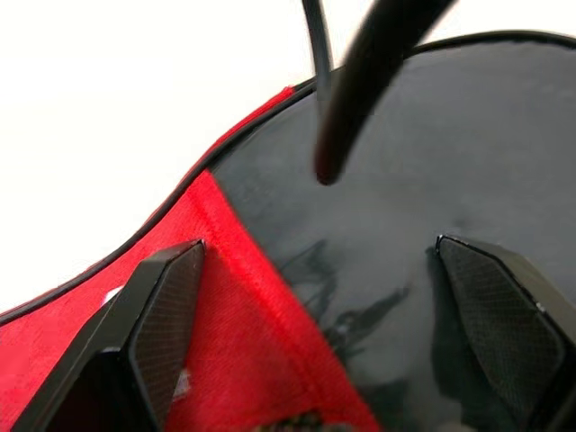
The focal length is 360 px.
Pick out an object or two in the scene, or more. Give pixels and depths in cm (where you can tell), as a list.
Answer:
- red panel (260, 297): 9.5 cm
- black fabric (405, 180): 10.7 cm
- black cable (361, 90)

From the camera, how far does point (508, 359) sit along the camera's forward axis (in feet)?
0.238

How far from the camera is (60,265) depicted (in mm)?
113

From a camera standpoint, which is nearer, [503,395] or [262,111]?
[503,395]

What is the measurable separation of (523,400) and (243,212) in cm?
8.1

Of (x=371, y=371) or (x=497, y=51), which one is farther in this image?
(x=497, y=51)

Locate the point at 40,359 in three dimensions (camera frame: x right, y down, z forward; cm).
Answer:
(-6.7, 4.0, 9.6)

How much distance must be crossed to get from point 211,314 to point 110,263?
41mm

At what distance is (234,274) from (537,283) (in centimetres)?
7.1

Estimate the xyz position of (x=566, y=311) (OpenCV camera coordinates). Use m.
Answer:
(0.051, 0.018, 0.063)

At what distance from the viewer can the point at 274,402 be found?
0.084 m

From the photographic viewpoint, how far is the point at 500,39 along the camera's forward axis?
0.468 feet

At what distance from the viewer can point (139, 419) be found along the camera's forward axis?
65 mm

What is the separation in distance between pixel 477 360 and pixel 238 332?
0.060 metres

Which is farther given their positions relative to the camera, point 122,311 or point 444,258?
point 444,258

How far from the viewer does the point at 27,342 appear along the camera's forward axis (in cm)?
9.9

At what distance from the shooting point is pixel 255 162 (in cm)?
12.0

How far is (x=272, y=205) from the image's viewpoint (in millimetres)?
109
